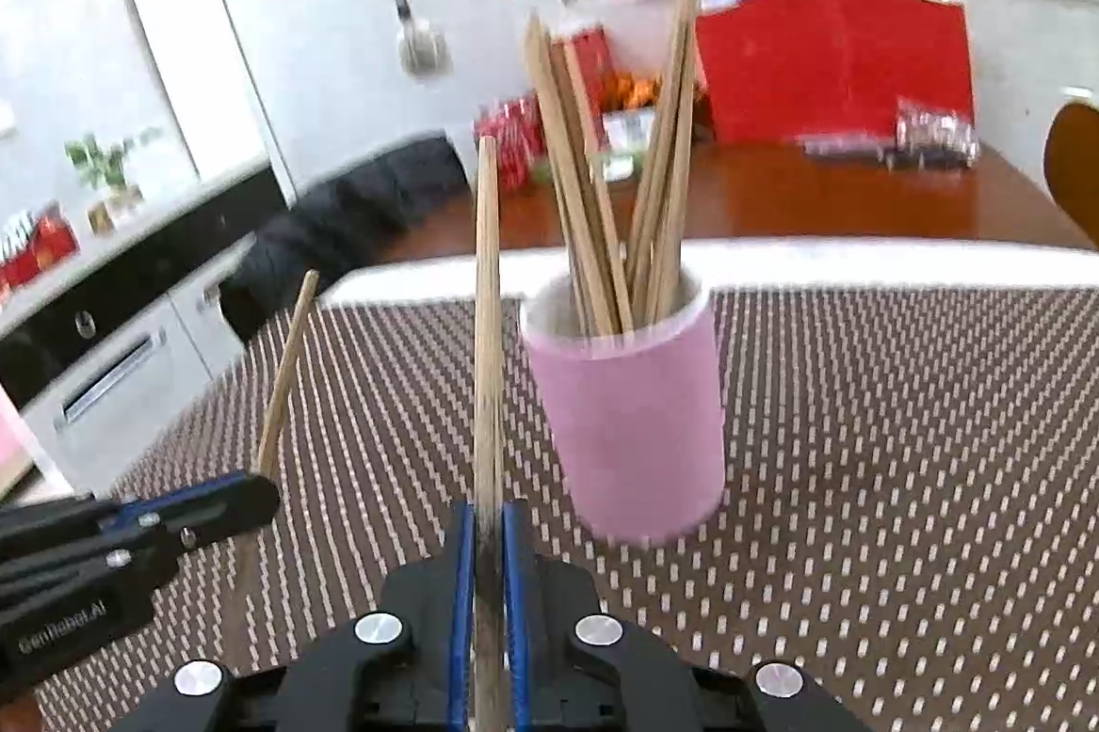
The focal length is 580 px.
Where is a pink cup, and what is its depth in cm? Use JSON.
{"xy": [634, 409], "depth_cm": 21.5}
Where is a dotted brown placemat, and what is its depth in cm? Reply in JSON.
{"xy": [974, 516], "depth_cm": 18.9}
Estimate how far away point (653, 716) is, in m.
0.061
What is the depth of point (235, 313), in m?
0.704
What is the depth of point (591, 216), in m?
0.252
